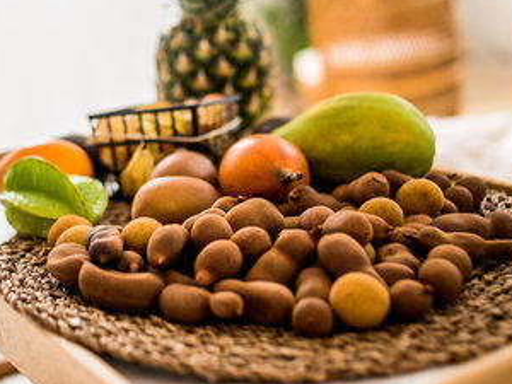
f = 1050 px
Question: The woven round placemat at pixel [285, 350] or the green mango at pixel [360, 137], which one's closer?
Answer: woven round placemat

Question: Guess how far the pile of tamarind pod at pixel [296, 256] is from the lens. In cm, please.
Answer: 63.8

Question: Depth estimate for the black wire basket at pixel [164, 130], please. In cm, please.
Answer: 95.5

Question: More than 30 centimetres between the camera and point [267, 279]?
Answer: Yes

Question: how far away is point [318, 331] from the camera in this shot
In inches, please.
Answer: 23.6

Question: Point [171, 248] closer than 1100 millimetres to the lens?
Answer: Yes

